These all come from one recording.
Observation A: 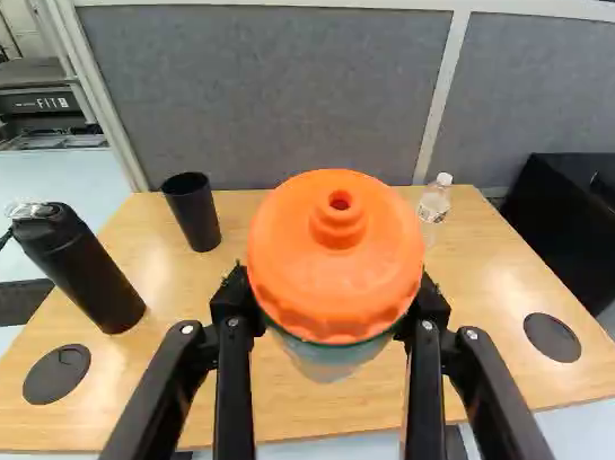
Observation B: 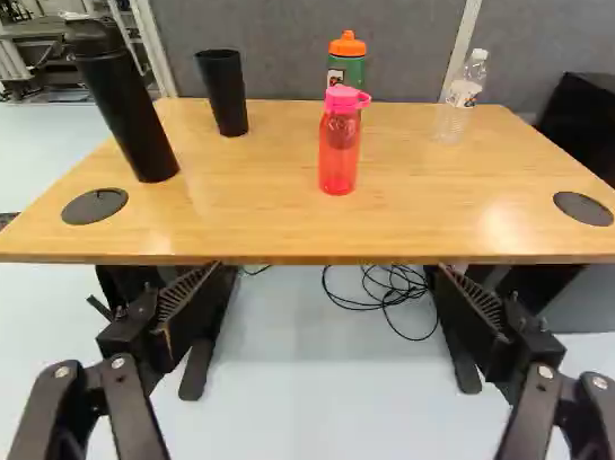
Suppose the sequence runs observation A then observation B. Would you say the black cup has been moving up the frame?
yes
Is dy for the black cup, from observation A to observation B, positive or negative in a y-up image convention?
positive
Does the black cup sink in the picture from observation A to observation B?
no
